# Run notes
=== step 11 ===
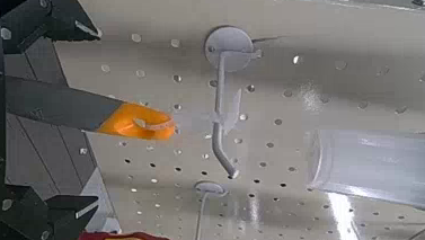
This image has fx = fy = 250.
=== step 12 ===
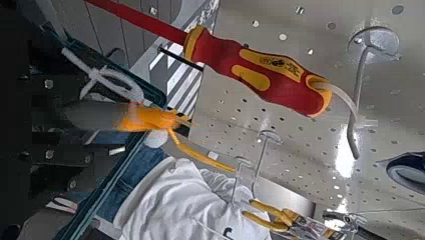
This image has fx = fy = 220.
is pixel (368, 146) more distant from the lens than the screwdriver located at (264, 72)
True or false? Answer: true
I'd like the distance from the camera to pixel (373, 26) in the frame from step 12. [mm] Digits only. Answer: 165
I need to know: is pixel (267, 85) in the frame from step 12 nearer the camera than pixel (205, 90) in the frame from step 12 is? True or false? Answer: true
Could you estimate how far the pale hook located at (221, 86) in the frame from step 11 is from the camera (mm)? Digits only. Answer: 145
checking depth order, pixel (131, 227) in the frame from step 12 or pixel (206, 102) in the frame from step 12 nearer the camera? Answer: pixel (206, 102) in the frame from step 12
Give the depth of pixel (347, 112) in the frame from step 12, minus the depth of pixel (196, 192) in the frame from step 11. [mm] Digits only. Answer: -47
